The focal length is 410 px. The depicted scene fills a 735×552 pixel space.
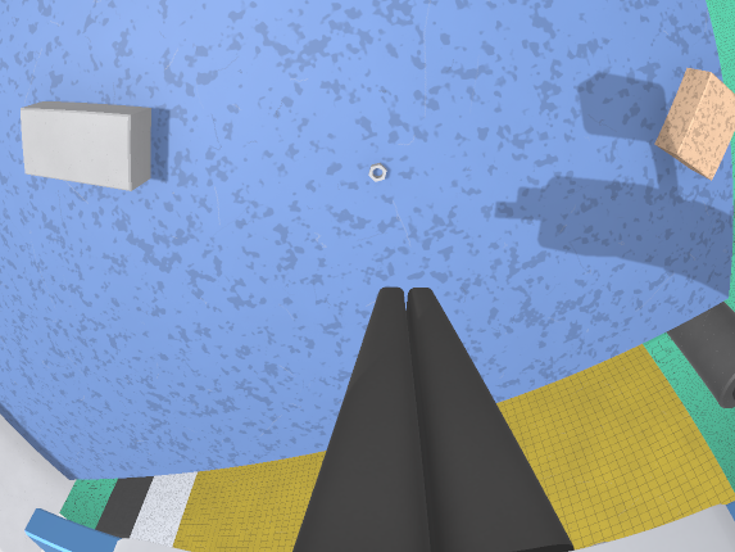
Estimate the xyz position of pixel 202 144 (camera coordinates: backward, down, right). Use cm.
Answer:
(-23.6, -8.2, -10.5)

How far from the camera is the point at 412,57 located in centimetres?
20.7

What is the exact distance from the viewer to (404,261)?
27.4cm

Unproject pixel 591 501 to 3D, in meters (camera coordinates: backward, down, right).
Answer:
(-0.445, 0.311, 0.301)

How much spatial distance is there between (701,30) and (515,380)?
0.31 metres

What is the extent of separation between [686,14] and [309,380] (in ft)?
1.31

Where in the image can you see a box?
[701, 122]

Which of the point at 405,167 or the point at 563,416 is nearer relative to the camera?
the point at 405,167

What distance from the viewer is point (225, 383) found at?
1.124ft

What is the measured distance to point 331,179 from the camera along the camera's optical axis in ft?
0.81

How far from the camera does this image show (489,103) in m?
0.22

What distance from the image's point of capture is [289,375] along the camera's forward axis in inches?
13.10

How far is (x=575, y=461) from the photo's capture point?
1.665 feet

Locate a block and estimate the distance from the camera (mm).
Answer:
(87,143), 207 mm

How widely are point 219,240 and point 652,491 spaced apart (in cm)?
58.8

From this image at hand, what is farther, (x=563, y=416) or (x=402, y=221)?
(x=563, y=416)

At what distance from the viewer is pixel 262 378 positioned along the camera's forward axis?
336 mm

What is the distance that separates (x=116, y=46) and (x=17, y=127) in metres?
0.12

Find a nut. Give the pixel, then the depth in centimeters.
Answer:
(377, 177), 24.1 centimeters
